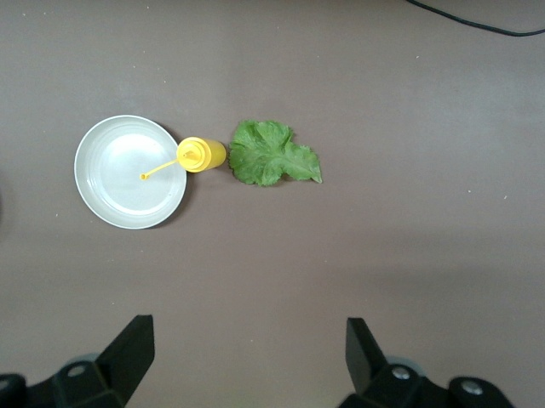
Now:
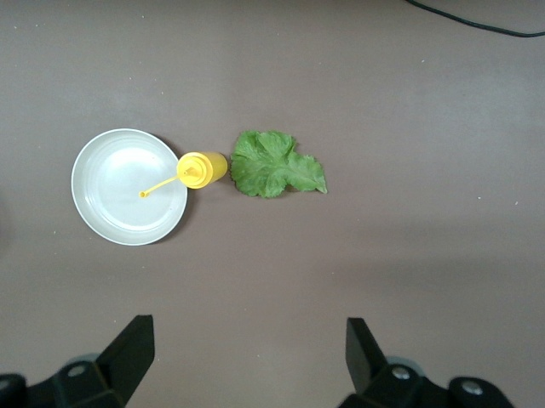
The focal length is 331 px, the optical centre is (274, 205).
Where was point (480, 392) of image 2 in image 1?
on the gripper
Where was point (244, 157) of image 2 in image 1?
[243, 146]
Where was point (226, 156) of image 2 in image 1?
[225, 145]
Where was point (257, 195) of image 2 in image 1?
[254, 183]
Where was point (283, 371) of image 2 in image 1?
[275, 356]
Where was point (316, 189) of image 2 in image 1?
[311, 179]
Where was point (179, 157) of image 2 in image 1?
[179, 142]
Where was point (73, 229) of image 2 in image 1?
[75, 212]
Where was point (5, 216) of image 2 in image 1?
[9, 198]
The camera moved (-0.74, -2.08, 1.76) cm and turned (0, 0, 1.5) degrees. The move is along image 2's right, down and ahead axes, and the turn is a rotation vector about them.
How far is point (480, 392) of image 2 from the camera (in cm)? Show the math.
Same point in image 1: it moves with the camera, so can't triangulate
Estimated depth ≈ 9.2 cm
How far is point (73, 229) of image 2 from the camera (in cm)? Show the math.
Same point in image 1: (75, 212)
Lens distortion: small
Corrected for the turn = (75, 212) rotated by (0, 0, -1.5) degrees = (75, 217)
Parallax in y = 217 - 229 = -12 px
Pixels from centre = 217 - 205 = 12 px
Depth = (focal length · move down - pixels from centre · move ahead) / parallax = (331 · (-2.08) - 12 · 1.76) / (-12) = (-688.48 - 21.12) / (-12) = -709.6 / (-12) = 59.1 cm
